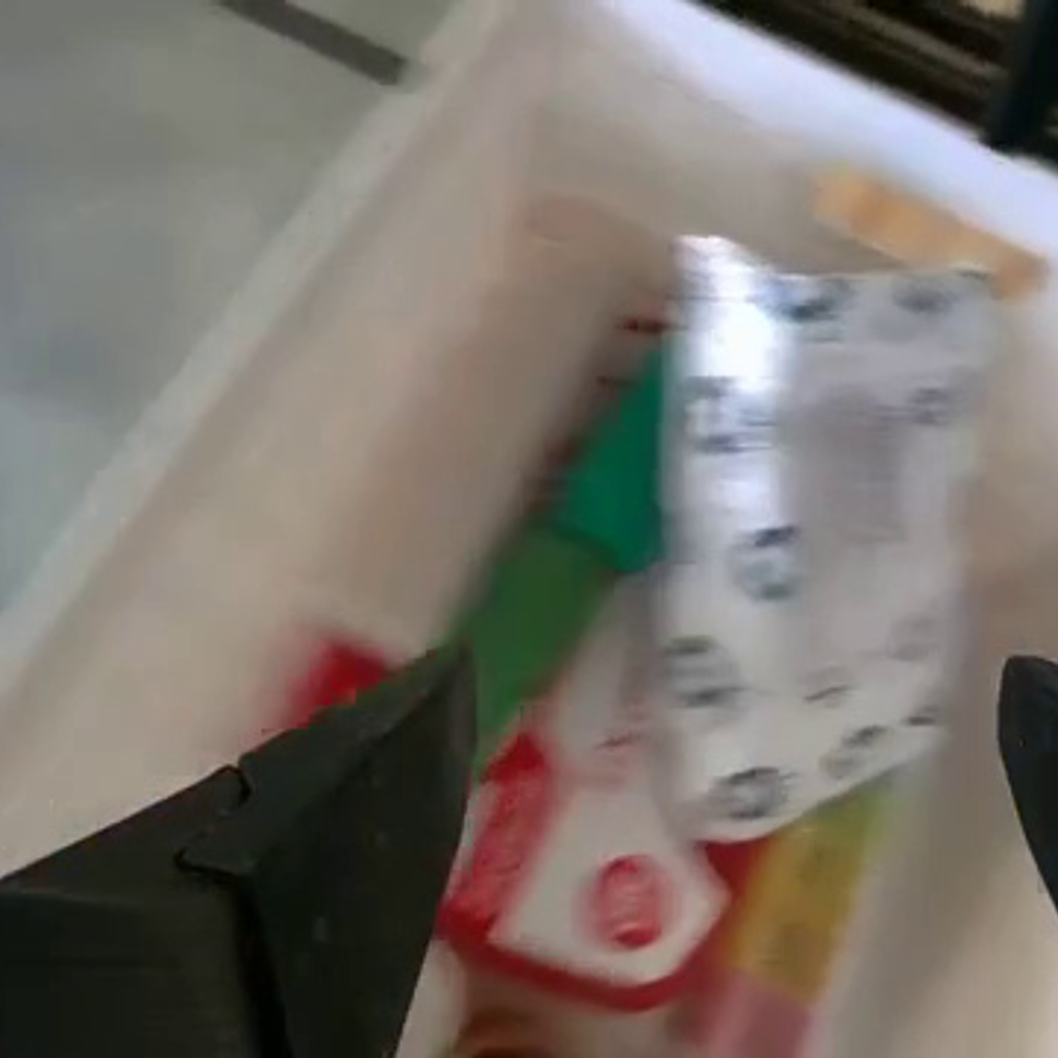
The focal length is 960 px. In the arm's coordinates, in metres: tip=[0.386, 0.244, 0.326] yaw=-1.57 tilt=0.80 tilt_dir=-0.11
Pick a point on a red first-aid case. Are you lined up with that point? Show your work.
Red first-aid case: at (577, 886)
Where the gripper would land, going straight down: (626, 889)
Offset right in the image ≈ -0.017 m
Offset up in the image ≈ 0.001 m
Image right, in the arm's axes = (cos(yaw), sin(yaw)) = (cos(-1.57), sin(-1.57)) = (0.001, -1.000)
Image up, in the arm's axes = (-sin(yaw), cos(yaw)) = (1.000, 0.001)
Move = offset right * image right + offset up * image up = -0.017 * (0.001, -1.000) + 0.001 * (1.000, 0.001) = (0.001, 0.017) m
Goal = tip + move = (0.386, 0.244) + (0.001, 0.017) = (0.387, 0.261) m
Length of the move = sqrt(0.001^2 + 0.017^2) = 0.017 m
Lined up (within 0.02 m)? 0.017 < 0.02, so yes
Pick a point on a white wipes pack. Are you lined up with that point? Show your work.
White wipes pack: at (824, 530)
Where the gripper would land, going straight down: (626, 889)
Offset right in the image ≈ 0.055 m
Offset up in the image ≈ 0.099 m
Image right, in the arm's axes = (cos(yaw), sin(yaw)) = (cos(-1.57), sin(-1.57)) = (0.001, -1.000)
Image up, in the arm's axes = (-sin(yaw), cos(yaw)) = (1.000, 0.001)
Move = offset right * image right + offset up * image up = 0.055 * (0.001, -1.000) + 0.099 * (1.000, 0.001) = (0.099, -0.055) m
Goal = tip + move = (0.386, 0.244) + (0.099, -0.055) = (0.485, 0.189) m
Length of the move = sqrt(0.099^2 + (-0.055)^2) = 0.113 m
Lined up (within 0.02 m)? 0.113 >= 0.02, so no
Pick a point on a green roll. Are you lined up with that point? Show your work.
Green roll: at (559, 559)
Where the gripper would land, going straight down: (626, 889)
Offset right in the image ≈ -0.027 m
Offset up in the image ≈ 0.104 m
Image right, in the arm's axes = (cos(yaw), sin(yaw)) = (cos(-1.57), sin(-1.57)) = (0.001, -1.000)
Image up, in the arm's axes = (-sin(yaw), cos(yaw)) = (1.000, 0.001)
Move = offset right * image right + offset up * image up = -0.027 * (0.001, -1.000) + 0.104 * (1.000, 0.001) = (0.104, 0.027) m
Goal = tip + move = (0.386, 0.244) + (0.104, 0.027) = (0.490, 0.271) m
Length of the move = sqrt(0.104^2 + 0.027^2) = 0.107 m
Lined up (within 0.02 m)? 0.107 >= 0.02, so no
